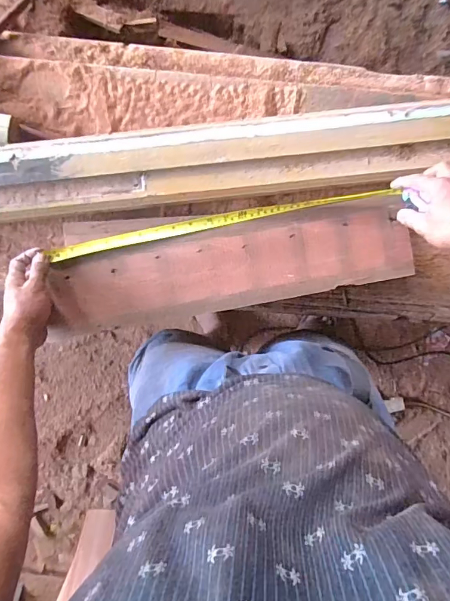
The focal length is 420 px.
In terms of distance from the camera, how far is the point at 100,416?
1411mm

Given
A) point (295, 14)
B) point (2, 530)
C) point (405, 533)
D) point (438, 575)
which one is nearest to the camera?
point (438, 575)

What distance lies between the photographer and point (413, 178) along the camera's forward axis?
0.57 metres

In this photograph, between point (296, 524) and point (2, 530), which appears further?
point (2, 530)

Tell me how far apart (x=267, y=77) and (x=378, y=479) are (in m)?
0.64

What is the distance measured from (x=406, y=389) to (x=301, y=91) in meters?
1.20

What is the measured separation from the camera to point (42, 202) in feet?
2.10

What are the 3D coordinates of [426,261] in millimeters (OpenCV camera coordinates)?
(353, -69, 737)

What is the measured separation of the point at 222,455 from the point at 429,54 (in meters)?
1.78

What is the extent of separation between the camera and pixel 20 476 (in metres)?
0.40

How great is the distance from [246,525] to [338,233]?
0.49 m

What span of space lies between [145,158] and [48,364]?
3.195 ft

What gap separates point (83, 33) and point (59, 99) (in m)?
0.21

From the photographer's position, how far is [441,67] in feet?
5.14

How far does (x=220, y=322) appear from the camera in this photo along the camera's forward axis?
1355 mm

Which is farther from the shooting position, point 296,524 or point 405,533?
point 296,524

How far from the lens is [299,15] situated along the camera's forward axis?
1.48 metres

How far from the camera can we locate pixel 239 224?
0.63 m

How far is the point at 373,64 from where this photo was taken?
5.110ft

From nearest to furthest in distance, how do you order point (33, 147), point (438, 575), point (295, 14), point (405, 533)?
point (438, 575) → point (405, 533) → point (33, 147) → point (295, 14)

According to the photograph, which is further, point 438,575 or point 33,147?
point 33,147

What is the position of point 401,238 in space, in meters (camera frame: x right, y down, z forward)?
(0.267, -0.094, 0.637)

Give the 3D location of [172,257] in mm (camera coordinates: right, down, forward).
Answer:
(-80, -66, 640)
